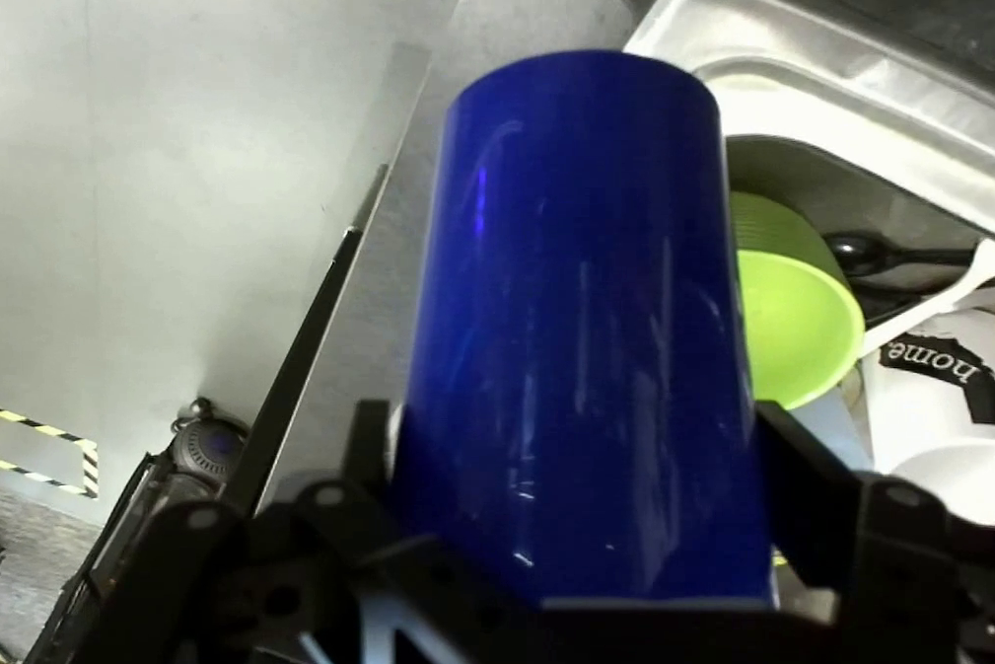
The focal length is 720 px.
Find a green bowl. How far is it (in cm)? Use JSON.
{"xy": [802, 312], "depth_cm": 38.6}
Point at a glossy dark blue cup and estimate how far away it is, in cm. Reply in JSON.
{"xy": [578, 473], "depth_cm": 11.6}
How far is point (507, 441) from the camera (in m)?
0.121
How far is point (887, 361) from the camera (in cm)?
43.6
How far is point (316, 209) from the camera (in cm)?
142.4
